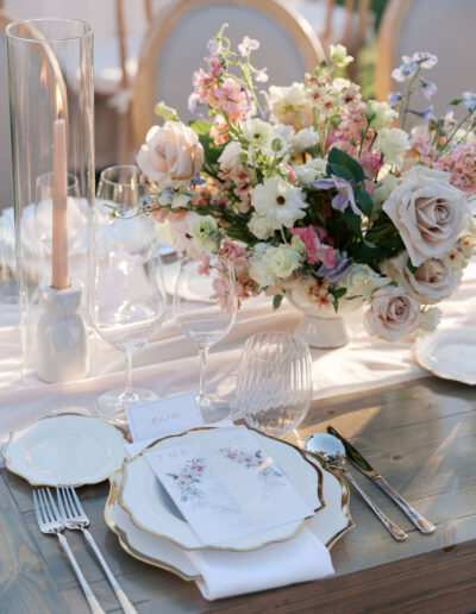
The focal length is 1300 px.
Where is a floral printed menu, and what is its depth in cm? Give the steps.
Location: (227, 484)
Edges: (145, 455), (309, 515)
Size in pixels = √((309 - 145)² + (515 - 455)²) = 175 px
Physical size ≈ 21.7 cm
Depth = focal length · physical size / size in pixels = 1300 · 21.7 / 175 = 161.2 cm
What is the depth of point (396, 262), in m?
1.817
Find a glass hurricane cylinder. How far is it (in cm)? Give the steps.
Location: (50, 183)
Edges: (50, 19), (54, 380)
Size in pixels = √((54 - 50)² + (380 - 19)²) = 361 px
Physical size ≈ 50.8 cm
Depth = focal length · physical size / size in pixels = 1300 · 50.8 / 361 = 182.9 cm
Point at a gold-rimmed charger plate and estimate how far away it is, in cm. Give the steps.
Location: (180, 559)
Edges: (118, 538), (349, 509)
Size in pixels = √((349 - 118)² + (538 - 509)²) = 233 px
Physical size ≈ 28.0 cm
Depth = focal length · physical size / size in pixels = 1300 · 28.0 / 233 = 156.2 cm
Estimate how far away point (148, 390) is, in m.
1.872
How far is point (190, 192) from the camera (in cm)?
184.1
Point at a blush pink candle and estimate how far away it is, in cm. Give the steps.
Location: (58, 207)
Edges: (58, 105), (58, 288)
Size in pixels = 288 - 105 = 183 px
Physical size ≈ 25.6 cm
Depth = focal length · physical size / size in pixels = 1300 · 25.6 / 183 = 181.9 cm
